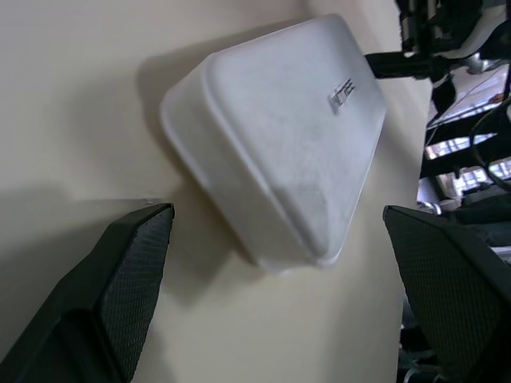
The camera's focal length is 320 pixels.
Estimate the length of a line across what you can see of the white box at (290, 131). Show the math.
Real span ~ 7.6 cm
Opposite edges: (233, 47), (351, 219)
Span in the image = sqrt((351 - 233)**2 + (219 - 47)**2) = 209 px
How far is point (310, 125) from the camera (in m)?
0.121
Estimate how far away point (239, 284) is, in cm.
11.7
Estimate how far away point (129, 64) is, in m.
0.105
